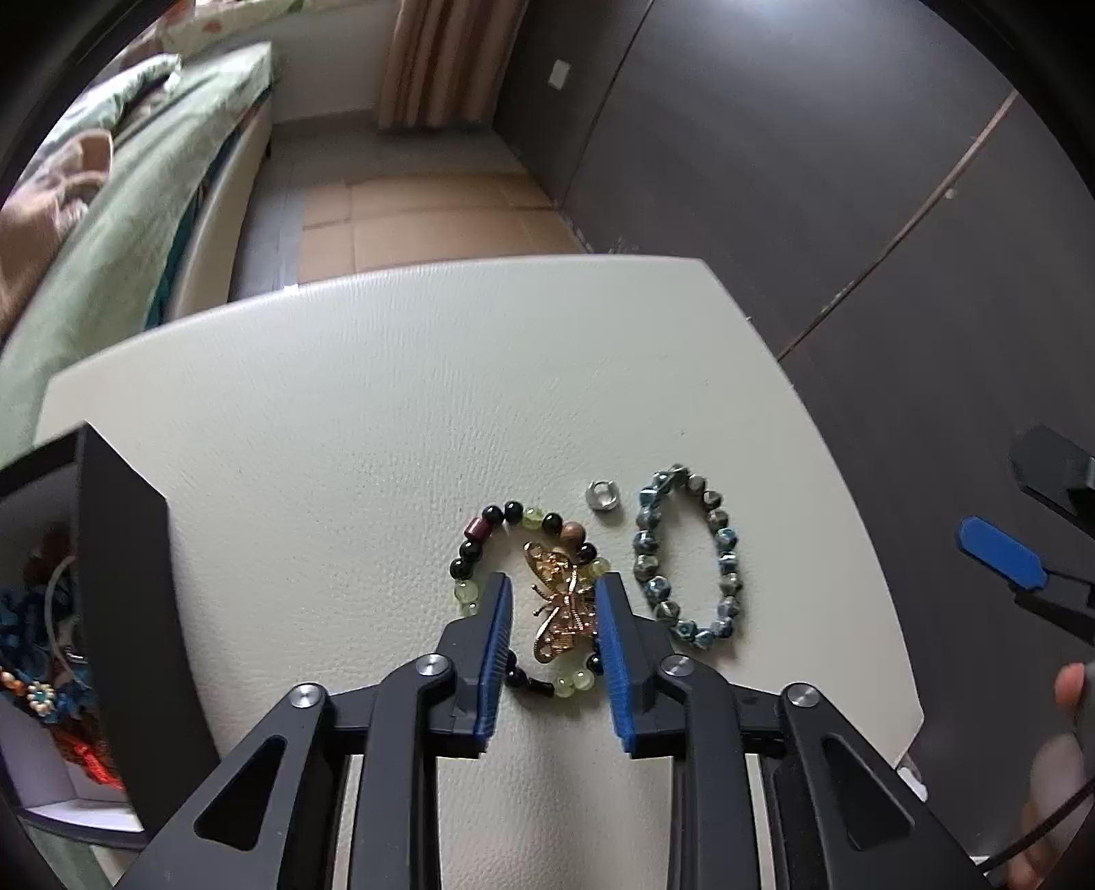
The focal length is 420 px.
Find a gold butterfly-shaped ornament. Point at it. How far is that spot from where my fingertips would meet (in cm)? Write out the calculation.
Where the fingertips would meet: pixel (550, 585), depth ≈ 13.1 cm
Gold butterfly-shaped ornament: pixel (568, 594), depth ≈ 14.2 cm
Forward = object depth − fingertip depth = 14.2 − 13.1 = 1.1 cm
Right of the fingertips ≈ 0.6 cm
Down from the fingertips ≈ 0.6 cm
Distance = √(forward² + right² + down²) = √(1.1² + 0.6² + 0.6²) = 1.4 cm
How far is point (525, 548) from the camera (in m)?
0.146
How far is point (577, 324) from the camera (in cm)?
20.0
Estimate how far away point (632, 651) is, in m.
0.085
